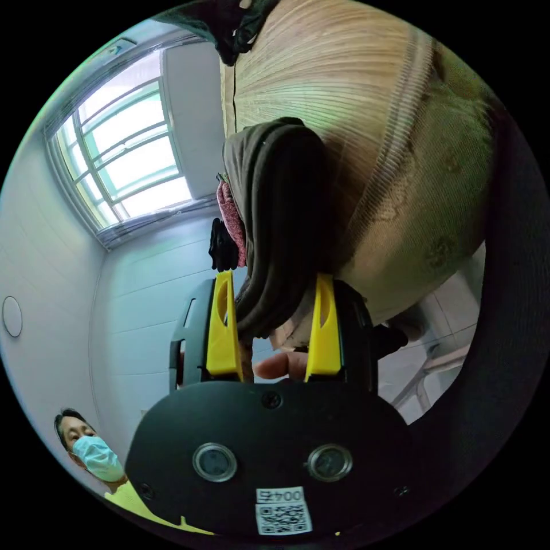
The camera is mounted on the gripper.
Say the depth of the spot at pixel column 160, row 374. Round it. roughly 1.5m
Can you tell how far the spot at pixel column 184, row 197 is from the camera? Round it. roughly 2.4m
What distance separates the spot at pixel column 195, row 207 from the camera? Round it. roughly 2.5m
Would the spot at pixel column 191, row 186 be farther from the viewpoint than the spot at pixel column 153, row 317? yes
